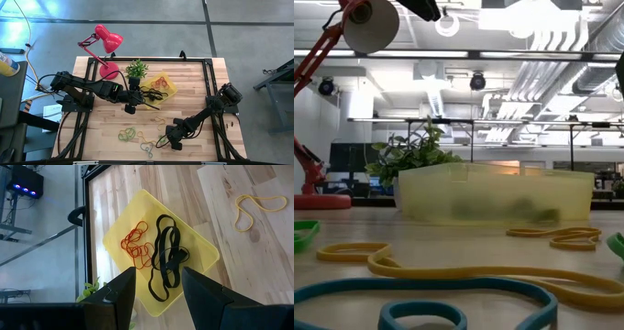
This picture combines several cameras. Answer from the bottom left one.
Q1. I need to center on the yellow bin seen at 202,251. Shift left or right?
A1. Right.

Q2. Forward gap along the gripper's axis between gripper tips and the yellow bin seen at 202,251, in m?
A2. 0.217 m.

